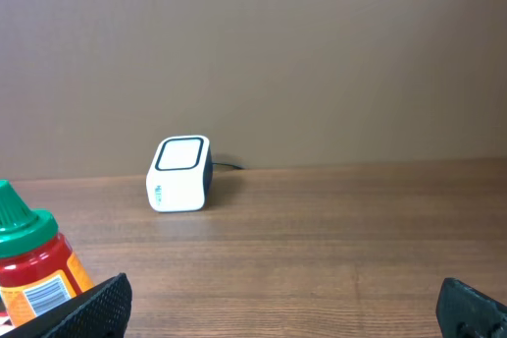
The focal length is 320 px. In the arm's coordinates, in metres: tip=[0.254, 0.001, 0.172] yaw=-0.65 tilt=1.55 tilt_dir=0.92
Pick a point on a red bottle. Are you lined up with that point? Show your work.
Red bottle: pixel (23, 260)
Spot straight below the gripper: below the image
Error right in the image ≈ -0.171 m
Error up in the image ≈ 0.087 m
Image right, in the arm's axes = (cos(yaw), sin(yaw)) = (cos(-0.65), sin(-0.65)) = (0.796, -0.605)
Image up, in the arm's axes = (-sin(yaw), cos(yaw)) = (0.605, 0.796)
Move = error right × image right + error up × image up = -0.171 × (0.796, -0.605) + 0.087 × (0.605, 0.796) = (-0.083, 0.173) m
Target = tip + move = (0.254, 0.001) + (-0.083, 0.173) = (0.171, 0.174) m
Length of the move = √((-0.083)² + 0.173²) = 0.192 m
Lined up (within 0.02 m)? 0.192 ≥ 0.02, so no
